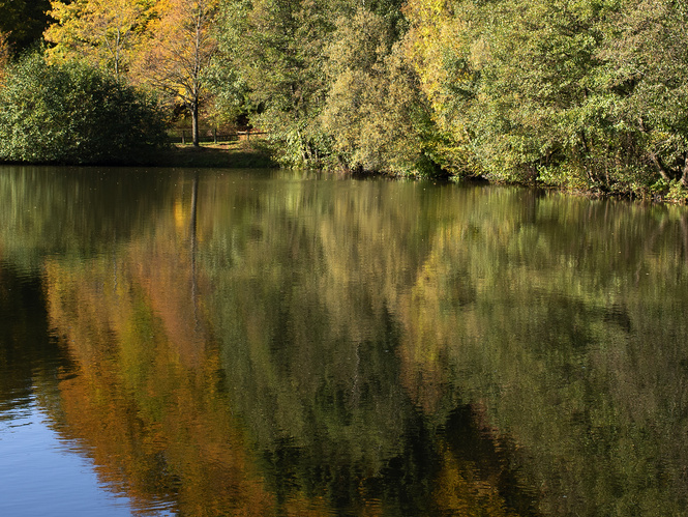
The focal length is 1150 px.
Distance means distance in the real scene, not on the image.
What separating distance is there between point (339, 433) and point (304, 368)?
2573 mm

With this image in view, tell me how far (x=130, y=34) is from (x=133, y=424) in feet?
188

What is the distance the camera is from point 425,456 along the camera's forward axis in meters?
10.2

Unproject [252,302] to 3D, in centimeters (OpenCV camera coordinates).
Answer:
(-137, 64, 1783)

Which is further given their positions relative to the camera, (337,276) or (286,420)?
(337,276)

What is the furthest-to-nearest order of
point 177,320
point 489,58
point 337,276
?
point 489,58 → point 337,276 → point 177,320

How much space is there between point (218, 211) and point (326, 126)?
18.2m

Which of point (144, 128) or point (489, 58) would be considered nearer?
point (489, 58)

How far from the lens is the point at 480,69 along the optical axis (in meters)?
43.7

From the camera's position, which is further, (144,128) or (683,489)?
(144,128)

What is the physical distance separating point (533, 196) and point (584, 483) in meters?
32.4

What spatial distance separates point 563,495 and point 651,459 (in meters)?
1.28

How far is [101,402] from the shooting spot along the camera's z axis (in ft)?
39.8

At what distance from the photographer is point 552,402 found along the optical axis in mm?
11932

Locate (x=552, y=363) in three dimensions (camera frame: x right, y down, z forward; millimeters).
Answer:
(2474, 1225, 13674)

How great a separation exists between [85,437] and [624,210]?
85.3ft

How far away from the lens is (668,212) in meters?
33.6

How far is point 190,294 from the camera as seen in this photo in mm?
18493

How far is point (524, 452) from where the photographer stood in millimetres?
10330

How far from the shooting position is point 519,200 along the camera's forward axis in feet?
128

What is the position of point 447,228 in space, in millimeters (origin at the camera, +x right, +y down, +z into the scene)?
(2652, -775, 29406)

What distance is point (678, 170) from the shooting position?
3904 cm

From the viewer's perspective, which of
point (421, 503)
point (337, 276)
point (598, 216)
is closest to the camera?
point (421, 503)
